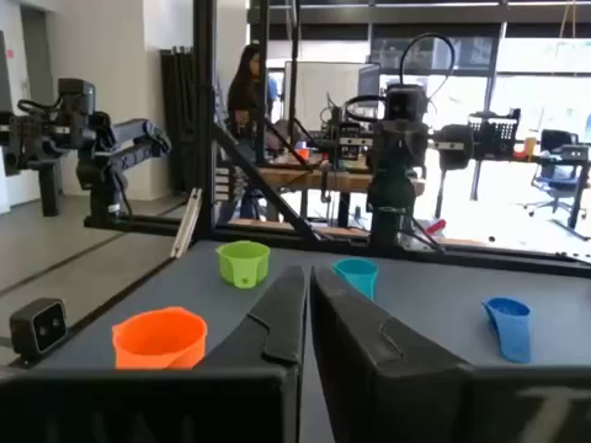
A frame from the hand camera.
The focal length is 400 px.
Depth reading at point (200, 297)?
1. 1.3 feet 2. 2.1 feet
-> 2
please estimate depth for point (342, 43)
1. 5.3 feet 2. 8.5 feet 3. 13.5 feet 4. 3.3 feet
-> 3
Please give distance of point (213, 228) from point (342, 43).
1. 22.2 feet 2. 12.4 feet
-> 2
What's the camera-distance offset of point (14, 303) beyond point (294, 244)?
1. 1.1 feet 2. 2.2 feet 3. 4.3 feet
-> 3
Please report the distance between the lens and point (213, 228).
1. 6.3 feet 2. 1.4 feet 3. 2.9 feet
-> 3
